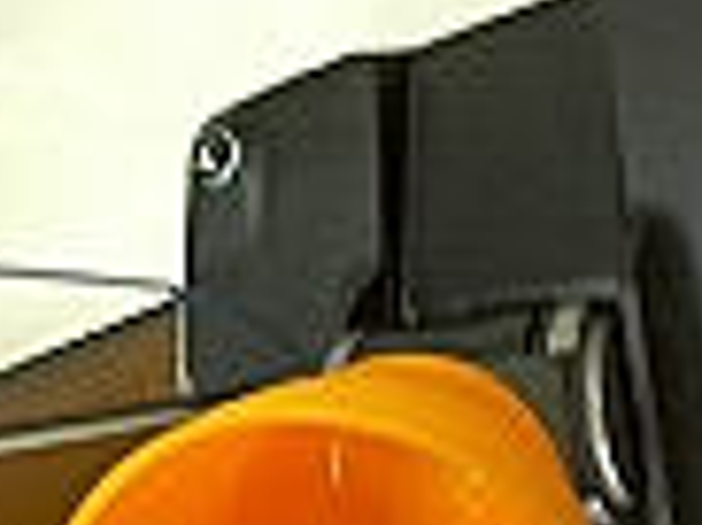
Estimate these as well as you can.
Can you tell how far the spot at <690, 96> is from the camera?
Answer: 40 centimeters
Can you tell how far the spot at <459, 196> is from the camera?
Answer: 54 centimeters
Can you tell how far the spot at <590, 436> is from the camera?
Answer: 32 centimeters
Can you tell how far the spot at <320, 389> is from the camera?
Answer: 13 centimeters
